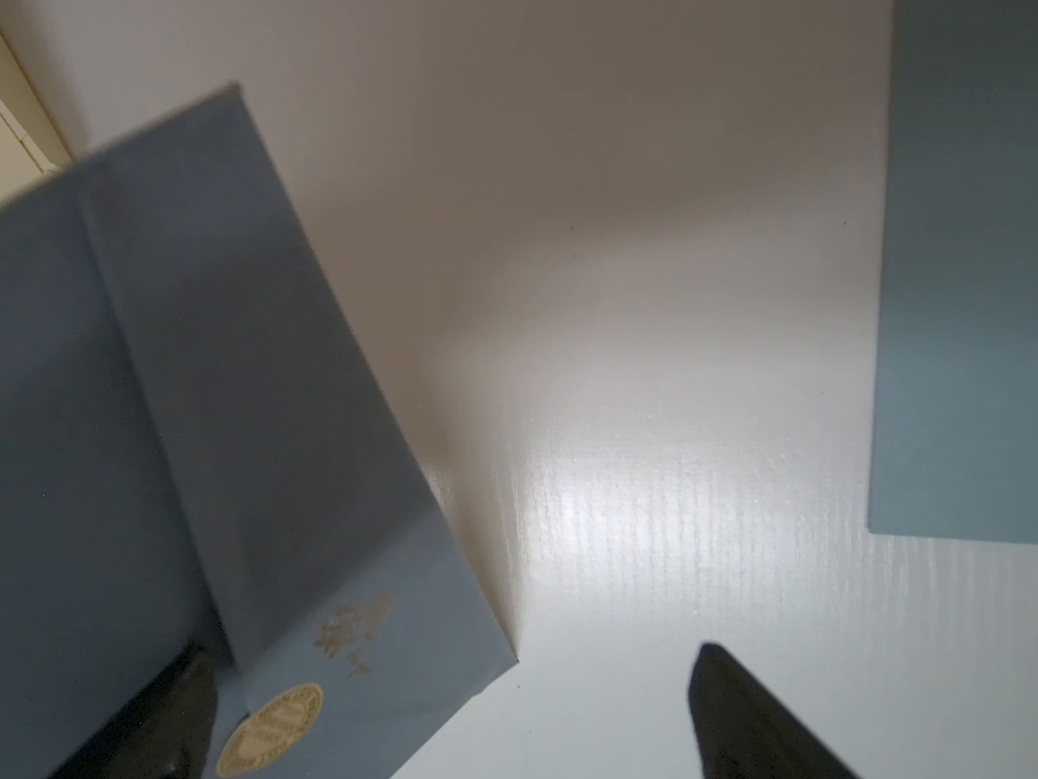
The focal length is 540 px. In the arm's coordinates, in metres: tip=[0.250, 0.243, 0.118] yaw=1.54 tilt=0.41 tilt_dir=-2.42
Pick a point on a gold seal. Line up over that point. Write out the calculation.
Gold seal: at (268, 734)
Going straight down, the gripper lands at: (534, 466)
Gap right in the image ≈ -0.046 m
Gap up in the image ≈ -0.030 m
Image right, in the arm's axes = (cos(yaw), sin(yaw)) = (cos(1.54), sin(1.54)) = (0.031, 1.000)
Image up, in the arm's axes = (-sin(yaw), cos(yaw)) = (-1.000, 0.031)
Move = gap right · image right + gap up · image up = -0.046 · (0.031, 1.000) + (-0.030) · (-1.000, 0.031) = (0.029, -0.047) m
Goal = tip + move = (0.250, 0.243) + (0.029, -0.047) = (0.279, 0.196) m
Distance to move = √(0.029² + (-0.047)²) = 0.055 m
Lined up before the move (within 0.02 m)? 0.055 ≥ 0.02, so no
